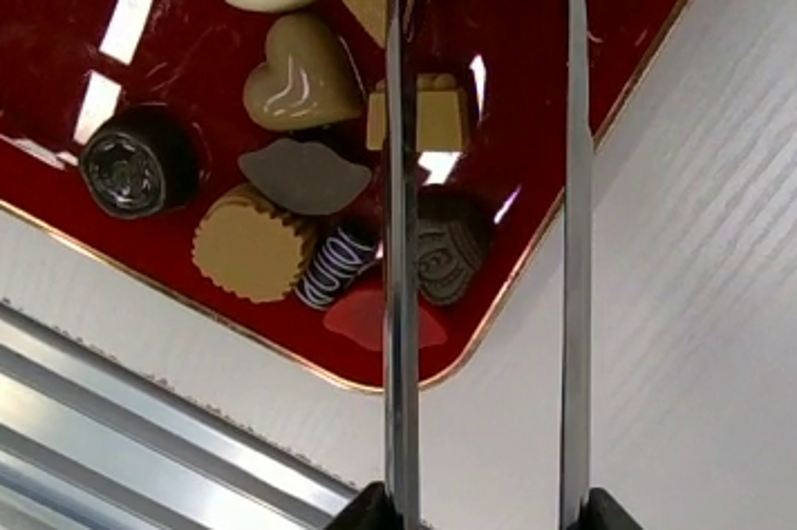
From the lens, the tan heart is about 212mm away.
The real-world width of the tan heart is close to 26mm.
